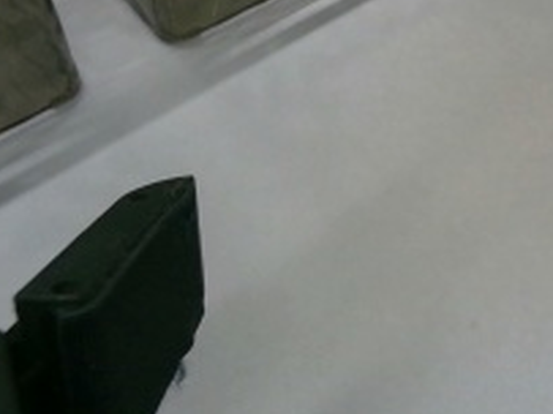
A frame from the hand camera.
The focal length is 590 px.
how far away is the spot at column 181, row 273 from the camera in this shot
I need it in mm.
89 mm.
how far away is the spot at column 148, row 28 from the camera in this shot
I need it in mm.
250 mm.
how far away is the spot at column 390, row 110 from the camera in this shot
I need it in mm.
233 mm.
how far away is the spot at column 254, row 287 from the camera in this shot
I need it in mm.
198 mm.
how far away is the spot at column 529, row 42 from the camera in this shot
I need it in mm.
253 mm.
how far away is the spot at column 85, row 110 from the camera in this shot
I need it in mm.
229 mm.
